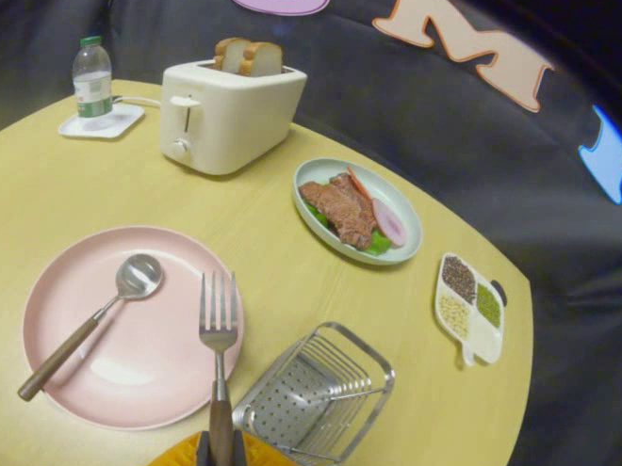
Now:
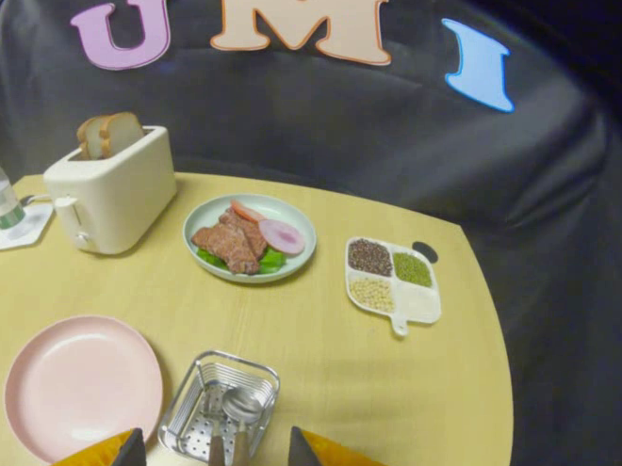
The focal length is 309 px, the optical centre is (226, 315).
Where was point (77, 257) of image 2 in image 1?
[161, 165]
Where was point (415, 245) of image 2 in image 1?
[493, 283]
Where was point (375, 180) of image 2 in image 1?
[476, 204]
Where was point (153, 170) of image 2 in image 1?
[276, 108]
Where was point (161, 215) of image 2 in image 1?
[266, 154]
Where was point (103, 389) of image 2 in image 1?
[152, 324]
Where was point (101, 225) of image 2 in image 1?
[211, 138]
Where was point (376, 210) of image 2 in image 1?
[469, 234]
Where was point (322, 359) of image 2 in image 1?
[393, 361]
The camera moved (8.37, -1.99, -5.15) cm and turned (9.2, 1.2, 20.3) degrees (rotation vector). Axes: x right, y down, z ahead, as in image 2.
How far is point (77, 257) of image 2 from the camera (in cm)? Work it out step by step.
Match in image 1: (161, 165)
Lens distortion: too large to triangulate
Depth ~ 46.6 cm
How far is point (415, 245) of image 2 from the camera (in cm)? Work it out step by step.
Match in image 1: (493, 283)
Lens distortion: too large to triangulate
Depth ~ 47.4 cm
